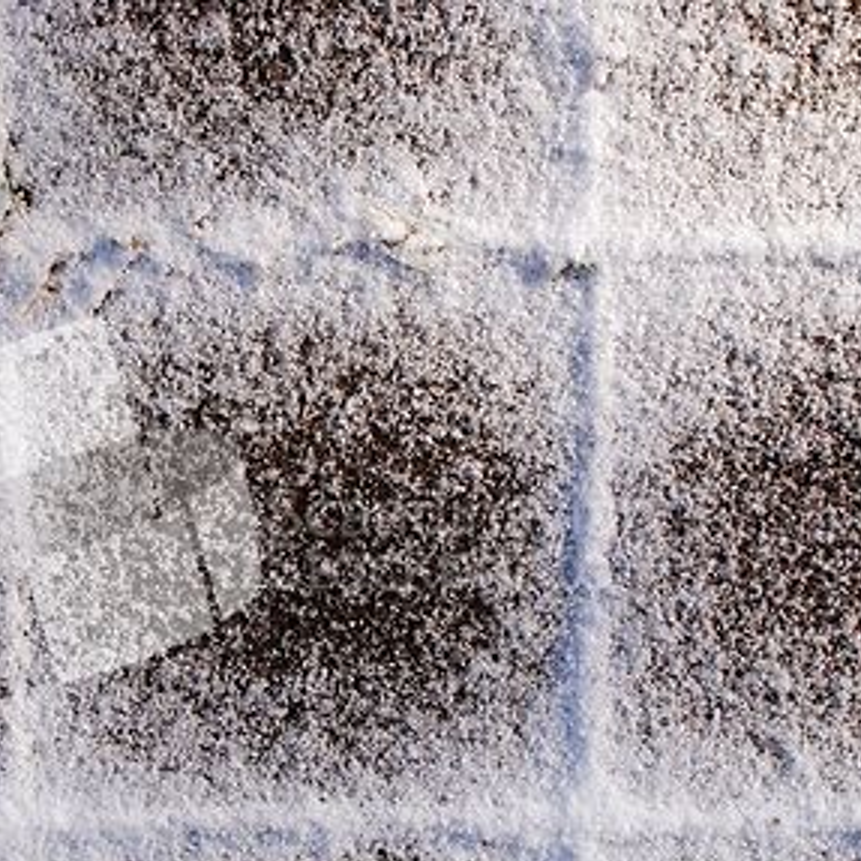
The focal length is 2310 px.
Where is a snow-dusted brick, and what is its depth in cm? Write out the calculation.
Position in the image: (355, 532)
Edges: (271, 784), (451, 268)
Size in the image = sqrt((451 - 271)**2 + (784 - 268)**2) = 546 px
Actual size ~ 11.5 cm
Distance from the camera = focal length * actual size / size in the image = 2310 * 11.5 / 546 = 48.7 cm
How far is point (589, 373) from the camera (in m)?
0.484
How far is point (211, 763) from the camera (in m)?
0.490
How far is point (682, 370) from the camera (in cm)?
48.3
